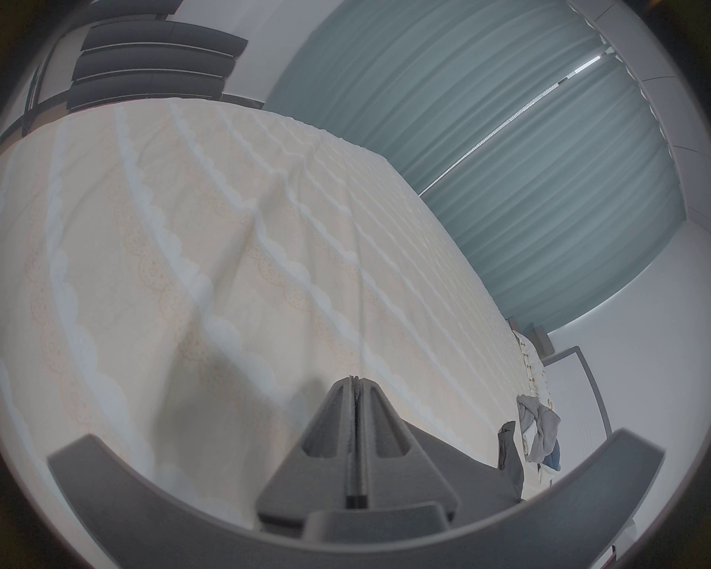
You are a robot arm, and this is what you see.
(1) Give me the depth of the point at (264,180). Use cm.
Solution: 19.3 centimeters
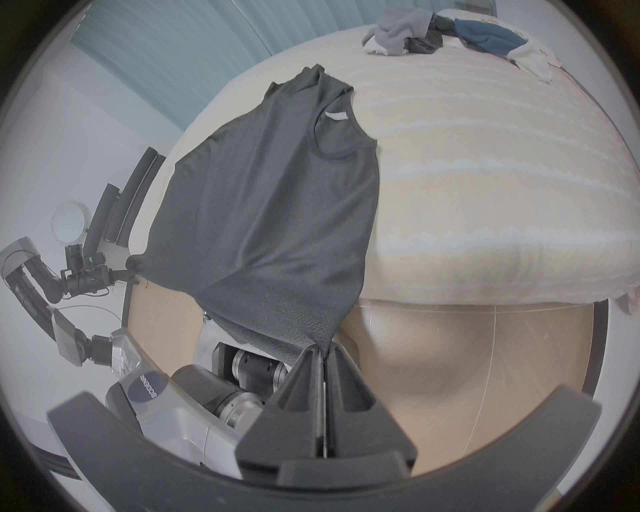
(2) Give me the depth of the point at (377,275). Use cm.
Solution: 17.6 centimeters
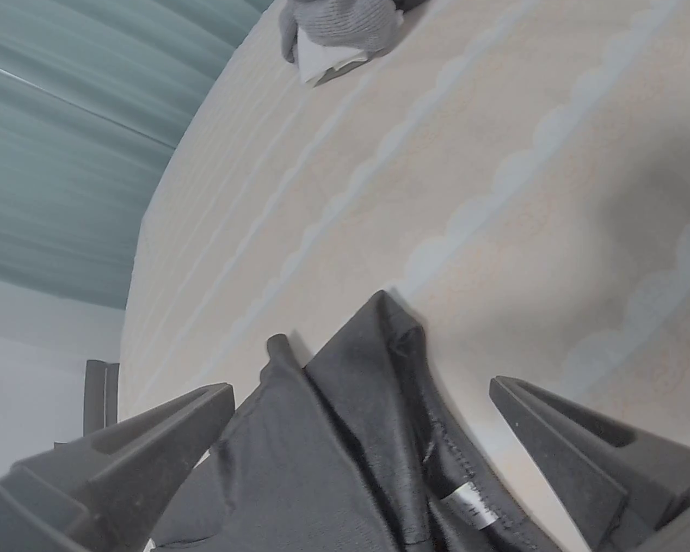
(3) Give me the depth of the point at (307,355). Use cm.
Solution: 17.6 centimeters
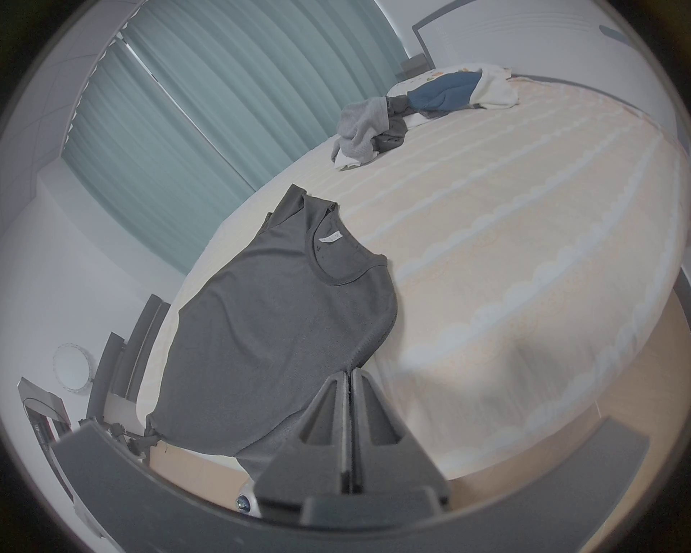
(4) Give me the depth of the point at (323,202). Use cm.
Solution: 33.8 centimeters
